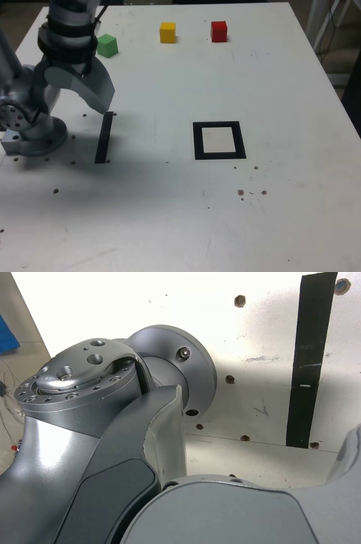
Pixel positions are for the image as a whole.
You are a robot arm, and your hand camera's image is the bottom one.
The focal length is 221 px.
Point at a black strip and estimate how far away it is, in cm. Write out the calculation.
Position in the image: (307, 368)
Edge pixels: (294, 355), (322, 360)
Size in pixels = sqrt((322 - 294)**2 + (360 - 355)**2) = 28 px
True size ~ 2.1 cm
Distance from the camera = focal length * true size / size in pixels = 221 * 2.1 / 28 = 16.6 cm
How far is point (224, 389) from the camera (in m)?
0.21
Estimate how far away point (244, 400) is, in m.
0.21
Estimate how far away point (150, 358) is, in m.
0.19
